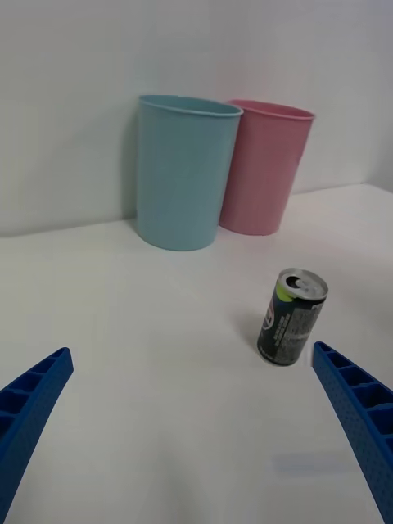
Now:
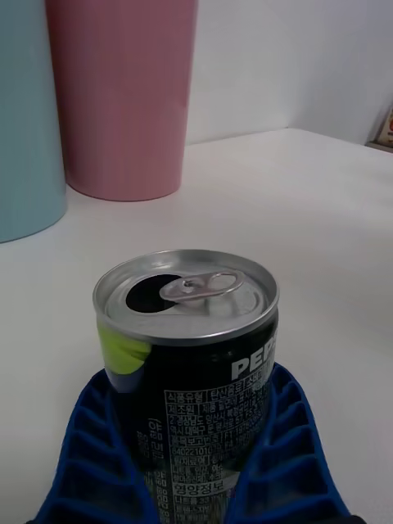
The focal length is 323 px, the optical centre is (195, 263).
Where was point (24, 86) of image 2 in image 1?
[221, 179]
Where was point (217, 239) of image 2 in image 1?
[302, 265]
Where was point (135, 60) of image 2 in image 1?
[271, 163]
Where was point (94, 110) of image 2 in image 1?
[243, 185]
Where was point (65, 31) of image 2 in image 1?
[238, 148]
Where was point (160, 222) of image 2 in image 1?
[268, 250]
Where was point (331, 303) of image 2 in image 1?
[363, 308]
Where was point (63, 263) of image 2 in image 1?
[221, 266]
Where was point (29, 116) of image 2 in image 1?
[218, 192]
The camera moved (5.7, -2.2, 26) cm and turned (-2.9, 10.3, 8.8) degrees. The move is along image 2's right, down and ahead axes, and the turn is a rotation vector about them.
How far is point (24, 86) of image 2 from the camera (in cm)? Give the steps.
Same point in image 1: (221, 179)
Lens distortion: small
With the camera's turn undone = (221, 179) rotated by (2.9, -10.3, -8.8) degrees = (148, 162)
Disparity in x = 148 - 24 = 124 px
Pixels from centre = 148 - 195 = -47 px
Depth = (focal length * move right - pixels from centre * move ahead) / disparity = (323 * 5.7 - (-47) * 26) / 124 = (1841.1 - (-1222)) / 124 = 3063.1 / 124 = 24.7 cm
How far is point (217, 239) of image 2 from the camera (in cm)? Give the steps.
Same point in image 1: (302, 265)
Lens distortion: small
With the camera's turn undone = (302, 265) rotated by (2.9, -10.3, -8.8) degrees = (239, 238)
Disparity in x = 239 - 217 = 22 px
Pixels from centre = 239 - 195 = 44 px
Depth = (focal length * move right - pixels from centre * move ahead) / disparity = (323 * 5.7 - 44 * 26) / 22 = (1841.1 - 1144) / 22 = 697.1 / 22 = 31.7 cm
